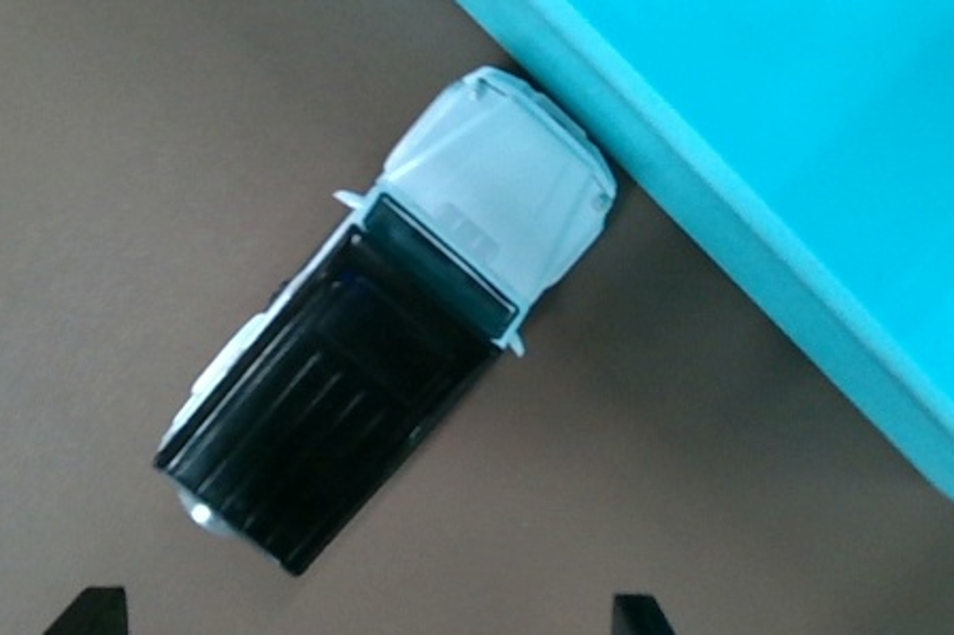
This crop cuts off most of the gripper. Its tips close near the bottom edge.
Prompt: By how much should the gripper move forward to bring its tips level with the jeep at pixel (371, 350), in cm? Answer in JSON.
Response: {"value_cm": 2.3}

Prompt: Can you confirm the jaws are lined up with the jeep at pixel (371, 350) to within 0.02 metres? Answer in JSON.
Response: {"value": false}

